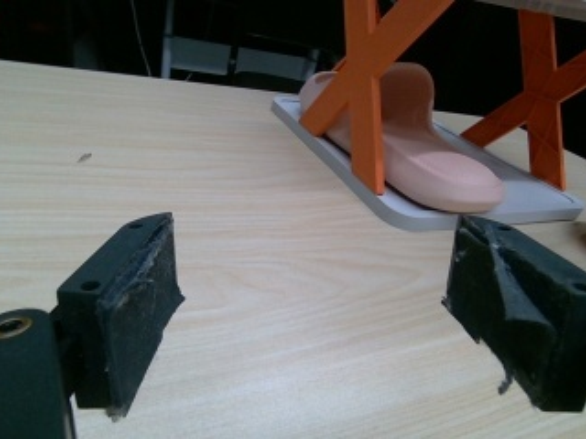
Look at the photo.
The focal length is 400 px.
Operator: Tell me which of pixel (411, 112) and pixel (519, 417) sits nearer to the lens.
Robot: pixel (519, 417)
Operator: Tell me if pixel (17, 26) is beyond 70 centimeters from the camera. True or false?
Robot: true
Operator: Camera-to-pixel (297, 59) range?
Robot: 184.3 centimeters
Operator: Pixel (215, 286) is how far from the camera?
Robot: 19.9 centimeters
